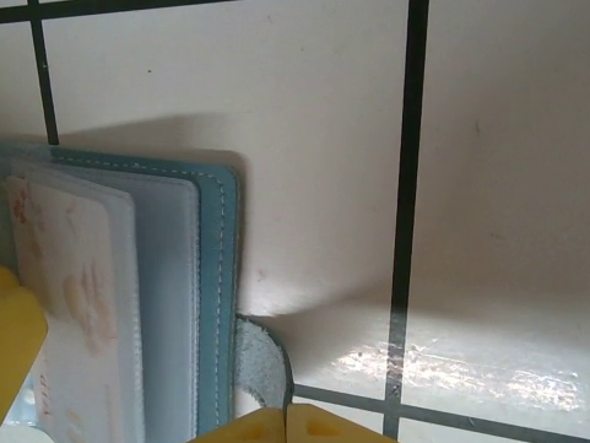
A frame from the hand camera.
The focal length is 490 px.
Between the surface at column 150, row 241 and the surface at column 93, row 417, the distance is 6 cm.
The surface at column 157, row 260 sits 12 cm from the camera.
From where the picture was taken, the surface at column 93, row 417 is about 13 cm away.
